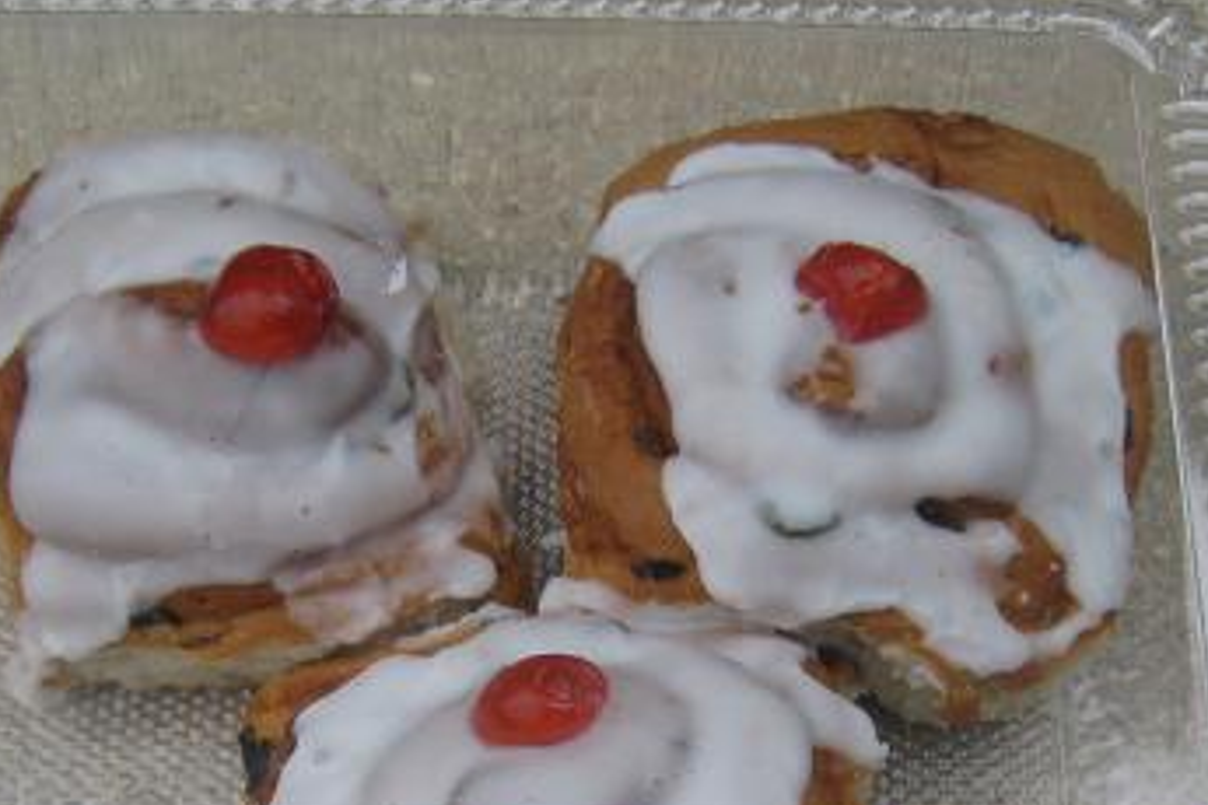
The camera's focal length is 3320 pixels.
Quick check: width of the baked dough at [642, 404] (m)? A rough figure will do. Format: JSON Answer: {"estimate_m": 0.09}
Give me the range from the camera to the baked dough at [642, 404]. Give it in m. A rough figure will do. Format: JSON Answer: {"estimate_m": 0.47}
